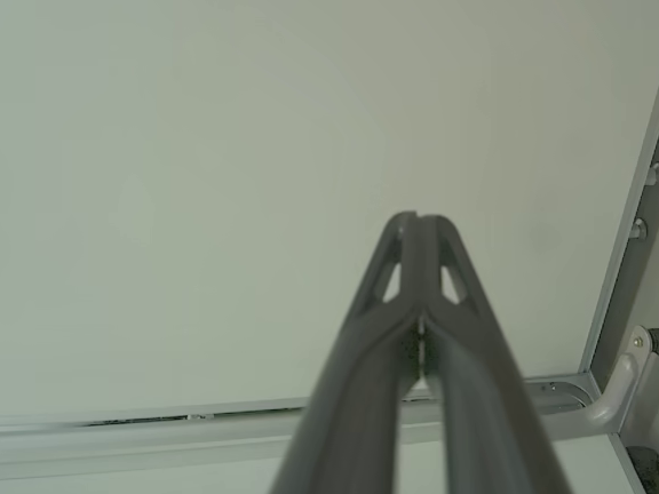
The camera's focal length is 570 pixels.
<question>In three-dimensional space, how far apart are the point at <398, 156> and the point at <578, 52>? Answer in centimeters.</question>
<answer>24.6 cm</answer>
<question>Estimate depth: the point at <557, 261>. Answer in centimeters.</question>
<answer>78.9 cm</answer>
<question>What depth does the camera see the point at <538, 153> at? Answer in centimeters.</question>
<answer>68.4 cm</answer>
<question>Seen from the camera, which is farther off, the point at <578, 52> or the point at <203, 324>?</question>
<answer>the point at <203, 324></answer>
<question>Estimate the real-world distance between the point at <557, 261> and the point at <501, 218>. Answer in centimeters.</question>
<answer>12.1 cm</answer>
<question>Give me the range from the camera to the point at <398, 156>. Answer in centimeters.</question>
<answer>68.7 cm</answer>
